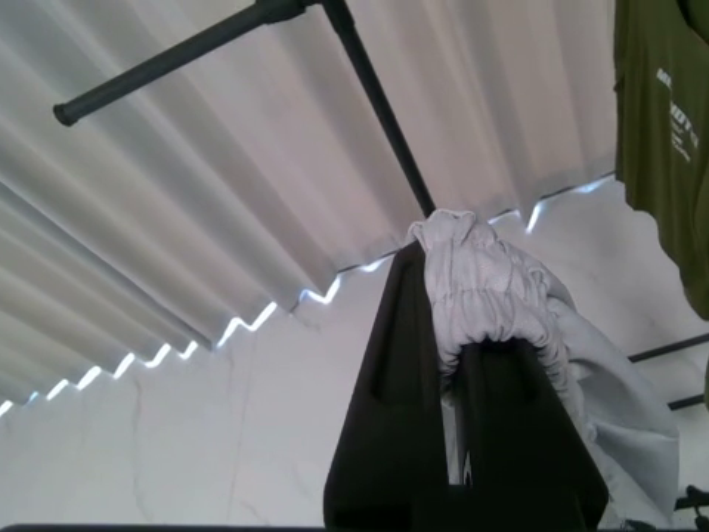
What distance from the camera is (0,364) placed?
7.012 feet

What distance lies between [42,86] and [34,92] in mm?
35

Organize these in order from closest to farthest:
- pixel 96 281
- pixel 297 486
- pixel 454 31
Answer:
pixel 454 31 → pixel 297 486 → pixel 96 281

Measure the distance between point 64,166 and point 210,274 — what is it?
56.2 cm

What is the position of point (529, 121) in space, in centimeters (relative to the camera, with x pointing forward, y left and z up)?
(143.2, -53.9, 44.2)

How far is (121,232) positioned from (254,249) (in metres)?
0.423

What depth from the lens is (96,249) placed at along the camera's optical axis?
1640mm

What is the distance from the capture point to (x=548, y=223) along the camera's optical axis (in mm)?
1586

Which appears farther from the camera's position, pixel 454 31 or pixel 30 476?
pixel 30 476

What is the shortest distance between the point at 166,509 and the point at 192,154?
1127mm

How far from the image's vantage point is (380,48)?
124.9 cm

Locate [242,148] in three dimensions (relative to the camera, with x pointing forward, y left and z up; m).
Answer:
(1.473, 0.330, 0.353)

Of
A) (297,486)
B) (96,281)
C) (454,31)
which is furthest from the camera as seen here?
(96,281)

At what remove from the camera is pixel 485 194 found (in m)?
1.632

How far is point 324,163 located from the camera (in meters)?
1.510

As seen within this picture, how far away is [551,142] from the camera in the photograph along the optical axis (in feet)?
4.880

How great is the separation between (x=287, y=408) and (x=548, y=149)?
1.211 metres

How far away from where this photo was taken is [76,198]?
1527 millimetres

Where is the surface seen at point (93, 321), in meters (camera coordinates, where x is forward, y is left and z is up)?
(1.941, 1.005, -0.216)

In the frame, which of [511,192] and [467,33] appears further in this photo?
[511,192]

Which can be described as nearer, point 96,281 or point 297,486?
point 297,486

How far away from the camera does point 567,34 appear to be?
4.014 ft

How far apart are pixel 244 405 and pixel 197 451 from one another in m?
0.214
